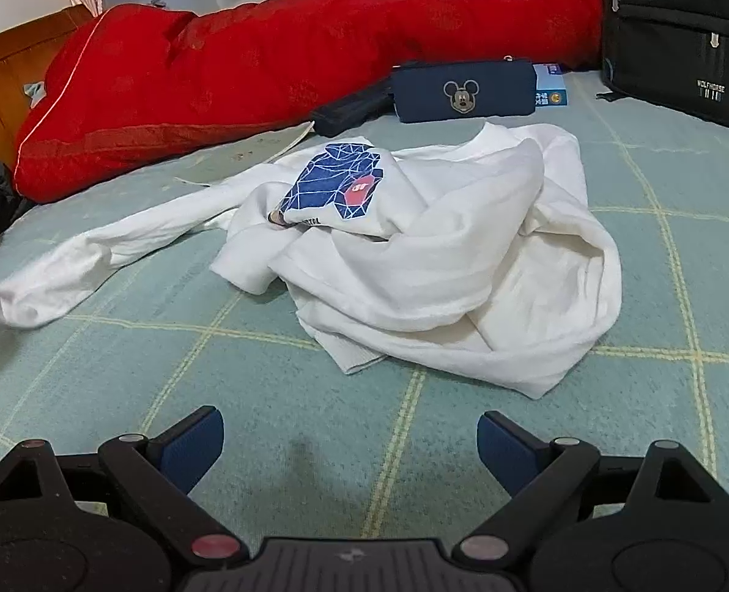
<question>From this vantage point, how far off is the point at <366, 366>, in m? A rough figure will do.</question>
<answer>0.26 meters</answer>
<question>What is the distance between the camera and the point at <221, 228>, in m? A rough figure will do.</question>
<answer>0.46 meters</answer>
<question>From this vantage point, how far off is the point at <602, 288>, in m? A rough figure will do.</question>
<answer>0.21 meters</answer>
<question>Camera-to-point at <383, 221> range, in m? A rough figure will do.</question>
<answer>0.26 meters</answer>
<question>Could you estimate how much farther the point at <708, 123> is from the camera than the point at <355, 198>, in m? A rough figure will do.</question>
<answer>0.17 meters</answer>
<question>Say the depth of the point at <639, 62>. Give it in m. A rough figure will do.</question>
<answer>0.52 meters</answer>
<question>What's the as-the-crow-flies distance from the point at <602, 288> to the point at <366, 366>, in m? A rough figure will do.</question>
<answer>0.14 meters</answer>
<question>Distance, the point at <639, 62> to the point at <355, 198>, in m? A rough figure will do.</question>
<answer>0.57 meters</answer>
